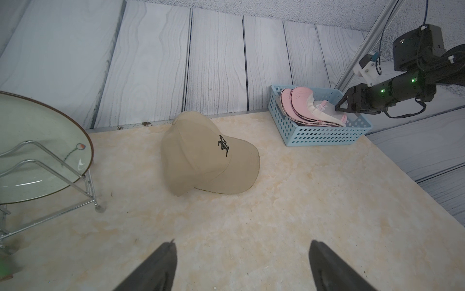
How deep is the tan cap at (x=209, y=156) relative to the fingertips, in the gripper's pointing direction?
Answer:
23.0 cm.
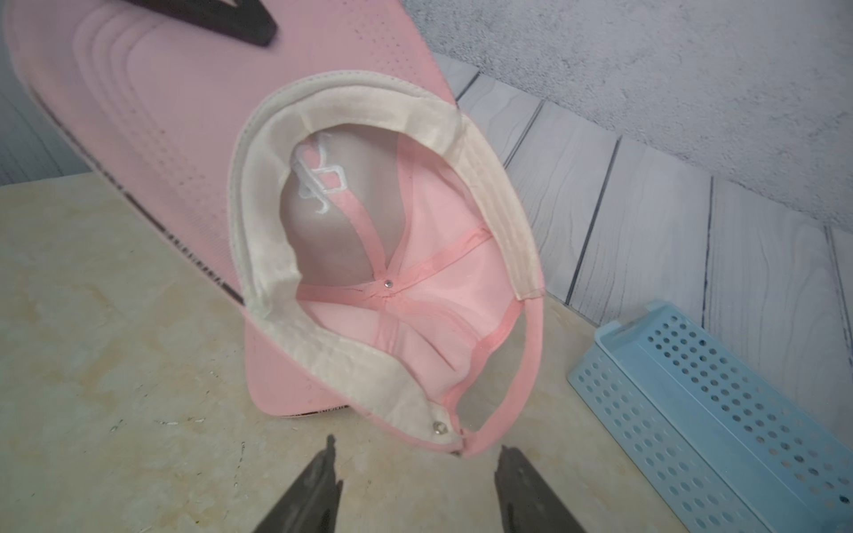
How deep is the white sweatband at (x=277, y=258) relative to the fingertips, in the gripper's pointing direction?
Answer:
6.9 cm.
